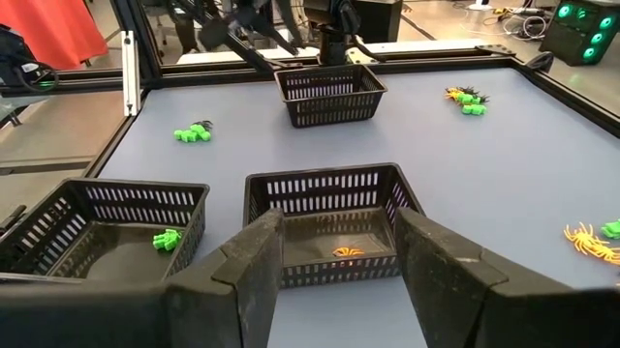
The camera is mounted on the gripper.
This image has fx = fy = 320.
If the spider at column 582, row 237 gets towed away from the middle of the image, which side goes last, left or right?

left

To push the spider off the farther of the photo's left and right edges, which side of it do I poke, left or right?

right

